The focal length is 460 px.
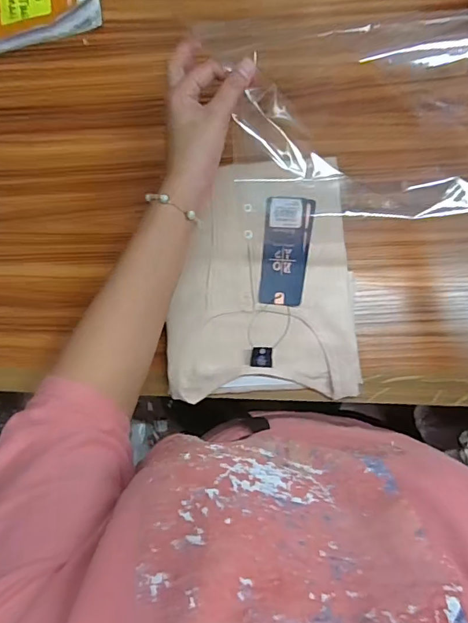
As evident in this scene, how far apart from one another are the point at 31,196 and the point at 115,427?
0.37 metres

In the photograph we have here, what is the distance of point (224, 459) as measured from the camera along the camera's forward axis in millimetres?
277

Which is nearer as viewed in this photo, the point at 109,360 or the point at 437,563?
the point at 437,563

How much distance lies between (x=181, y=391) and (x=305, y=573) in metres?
0.32

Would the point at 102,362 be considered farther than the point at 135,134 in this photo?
No

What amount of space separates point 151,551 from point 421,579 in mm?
127

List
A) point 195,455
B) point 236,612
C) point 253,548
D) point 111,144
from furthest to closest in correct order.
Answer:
point 111,144 > point 195,455 > point 253,548 > point 236,612

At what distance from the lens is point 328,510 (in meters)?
0.26

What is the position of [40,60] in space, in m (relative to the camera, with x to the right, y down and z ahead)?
(-0.254, -0.329, 0.581)

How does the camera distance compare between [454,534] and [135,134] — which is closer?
[454,534]

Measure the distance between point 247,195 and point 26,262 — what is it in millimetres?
310

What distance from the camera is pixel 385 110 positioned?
558 mm

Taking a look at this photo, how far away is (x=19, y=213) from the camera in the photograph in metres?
0.58

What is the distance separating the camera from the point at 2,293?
598mm

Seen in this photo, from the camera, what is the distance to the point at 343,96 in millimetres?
573

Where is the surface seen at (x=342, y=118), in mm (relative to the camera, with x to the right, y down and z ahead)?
(135, -243, 577)

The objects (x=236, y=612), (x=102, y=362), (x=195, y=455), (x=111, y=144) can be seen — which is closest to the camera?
(x=236, y=612)

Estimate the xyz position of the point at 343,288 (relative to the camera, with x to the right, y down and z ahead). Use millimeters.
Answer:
(120, -26, 509)

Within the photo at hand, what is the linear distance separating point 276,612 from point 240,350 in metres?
0.33

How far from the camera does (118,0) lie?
0.60m

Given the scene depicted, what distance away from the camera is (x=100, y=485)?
29.4cm

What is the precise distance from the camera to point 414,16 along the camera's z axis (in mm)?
554

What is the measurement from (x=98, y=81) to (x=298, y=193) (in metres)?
0.30
